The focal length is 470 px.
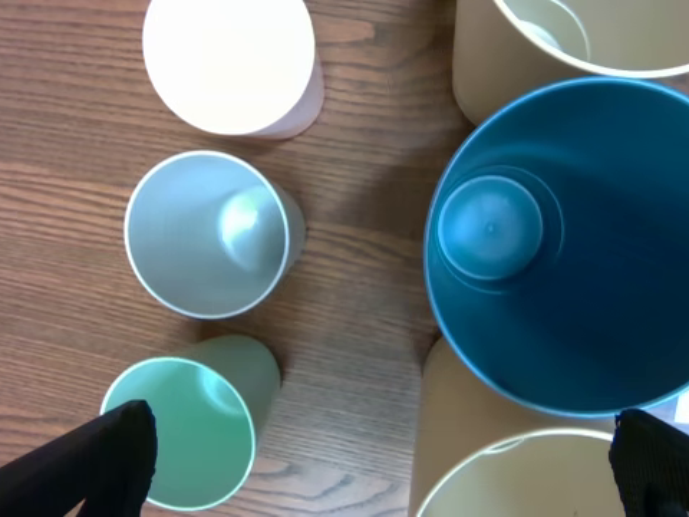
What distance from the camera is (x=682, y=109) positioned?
0.112 meters

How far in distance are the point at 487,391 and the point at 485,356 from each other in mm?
27

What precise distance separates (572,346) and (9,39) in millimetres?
372

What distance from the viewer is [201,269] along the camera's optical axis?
0.268m

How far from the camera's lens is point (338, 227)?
11.55 inches

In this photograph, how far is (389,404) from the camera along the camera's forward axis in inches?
11.78

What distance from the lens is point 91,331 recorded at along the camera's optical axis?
32.5 cm

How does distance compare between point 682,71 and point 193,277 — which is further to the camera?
point 193,277

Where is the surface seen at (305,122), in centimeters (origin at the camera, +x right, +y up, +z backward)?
(-2.1, 7.6, -26.6)

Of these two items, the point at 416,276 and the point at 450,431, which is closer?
the point at 450,431

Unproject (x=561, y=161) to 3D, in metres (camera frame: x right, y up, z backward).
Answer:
(0.098, 0.044, -0.201)

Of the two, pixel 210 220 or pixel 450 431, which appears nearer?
pixel 450 431

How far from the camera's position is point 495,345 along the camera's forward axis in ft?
0.521

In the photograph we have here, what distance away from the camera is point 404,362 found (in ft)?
0.968

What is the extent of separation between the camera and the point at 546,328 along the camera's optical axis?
19.0 cm

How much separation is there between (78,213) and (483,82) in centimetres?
26.8

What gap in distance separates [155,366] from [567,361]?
0.193 metres

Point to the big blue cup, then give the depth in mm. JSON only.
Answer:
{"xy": [594, 246], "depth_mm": 209}
